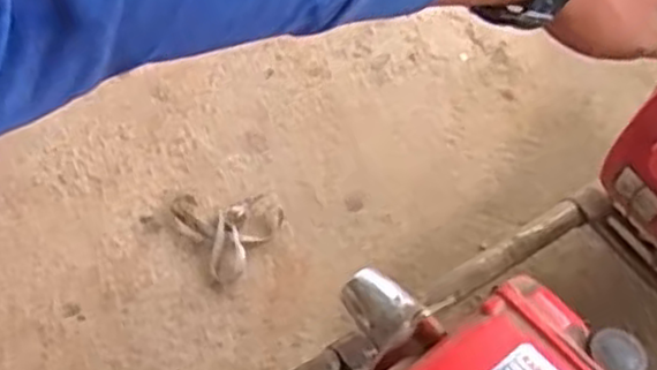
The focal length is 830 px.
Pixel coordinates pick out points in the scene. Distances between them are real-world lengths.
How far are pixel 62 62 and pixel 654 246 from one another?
57.2 cm

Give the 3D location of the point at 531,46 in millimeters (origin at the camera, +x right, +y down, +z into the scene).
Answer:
(227, -155, 983)

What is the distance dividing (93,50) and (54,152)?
523 millimetres

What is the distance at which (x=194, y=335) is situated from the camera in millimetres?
707

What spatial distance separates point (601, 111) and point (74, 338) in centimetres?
60.3

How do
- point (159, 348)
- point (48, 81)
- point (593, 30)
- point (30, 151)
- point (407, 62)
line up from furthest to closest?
1. point (407, 62)
2. point (30, 151)
3. point (159, 348)
4. point (593, 30)
5. point (48, 81)

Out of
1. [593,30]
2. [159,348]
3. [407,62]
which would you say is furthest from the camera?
[407,62]

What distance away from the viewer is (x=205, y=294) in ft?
2.397

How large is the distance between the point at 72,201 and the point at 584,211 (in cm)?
46.5

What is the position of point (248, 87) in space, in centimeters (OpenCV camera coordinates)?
(-8.5, -10.3, 88.1)

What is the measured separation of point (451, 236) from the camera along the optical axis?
80.4 cm

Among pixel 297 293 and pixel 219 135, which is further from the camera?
pixel 219 135

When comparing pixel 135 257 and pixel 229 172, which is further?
pixel 229 172

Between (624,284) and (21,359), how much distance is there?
0.544 m

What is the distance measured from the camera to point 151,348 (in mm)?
697

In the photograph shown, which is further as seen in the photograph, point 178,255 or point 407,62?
point 407,62

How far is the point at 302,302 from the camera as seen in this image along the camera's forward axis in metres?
0.743

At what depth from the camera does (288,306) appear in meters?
0.738

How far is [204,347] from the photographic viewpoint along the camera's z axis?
0.704 m

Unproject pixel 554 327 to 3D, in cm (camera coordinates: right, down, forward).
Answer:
(12.4, 8.0, 47.5)

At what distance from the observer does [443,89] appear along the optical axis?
0.929 metres

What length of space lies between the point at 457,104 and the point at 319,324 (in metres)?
0.315

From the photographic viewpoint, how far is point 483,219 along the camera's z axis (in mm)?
826
